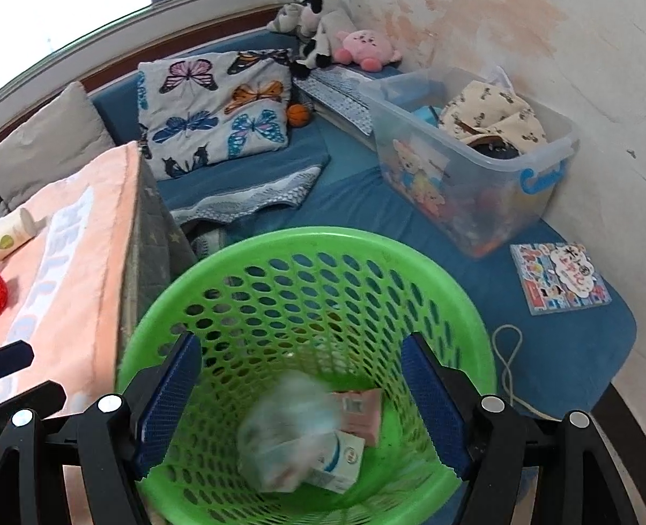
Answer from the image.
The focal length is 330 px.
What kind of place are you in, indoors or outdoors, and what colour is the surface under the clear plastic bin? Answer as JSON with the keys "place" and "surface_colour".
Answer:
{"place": "indoors", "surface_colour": "blue"}
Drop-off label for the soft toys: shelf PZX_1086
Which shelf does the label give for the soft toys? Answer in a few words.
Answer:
Shelf PZX_1086
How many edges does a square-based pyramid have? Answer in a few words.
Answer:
Eight edges
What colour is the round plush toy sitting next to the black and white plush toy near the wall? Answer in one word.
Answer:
Pink
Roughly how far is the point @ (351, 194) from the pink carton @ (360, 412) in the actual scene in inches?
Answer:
21.5 inches.
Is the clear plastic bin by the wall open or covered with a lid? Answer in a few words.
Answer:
Open, with no lid
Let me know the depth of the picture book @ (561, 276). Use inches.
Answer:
21.3 inches.
